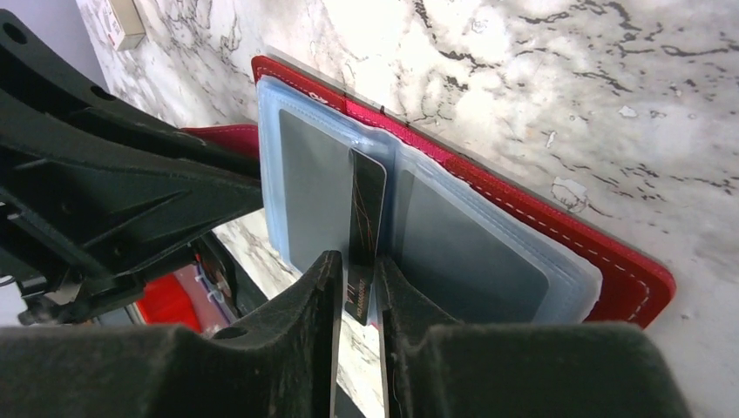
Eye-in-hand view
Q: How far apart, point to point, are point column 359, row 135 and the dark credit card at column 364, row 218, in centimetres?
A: Approx. 2.9cm
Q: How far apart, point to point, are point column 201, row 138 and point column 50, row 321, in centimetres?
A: Approx. 27.4cm
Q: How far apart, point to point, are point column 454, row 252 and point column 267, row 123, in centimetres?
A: Approx. 9.7cm
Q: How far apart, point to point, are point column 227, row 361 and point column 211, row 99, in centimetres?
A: Approx. 22.4cm
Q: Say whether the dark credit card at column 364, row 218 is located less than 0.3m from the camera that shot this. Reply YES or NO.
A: YES
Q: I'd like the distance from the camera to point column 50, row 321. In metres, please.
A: Approx. 0.323m
